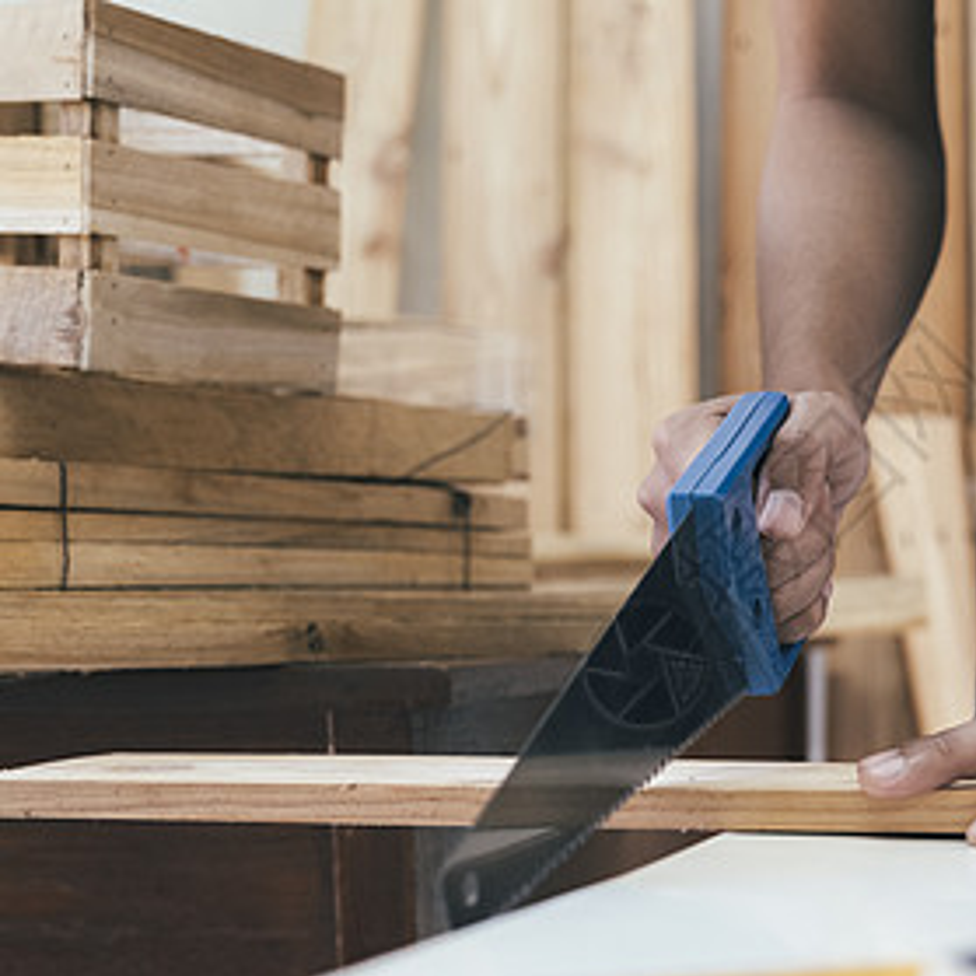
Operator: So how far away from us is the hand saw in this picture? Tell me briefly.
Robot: Somewhere near 117.2 centimeters.
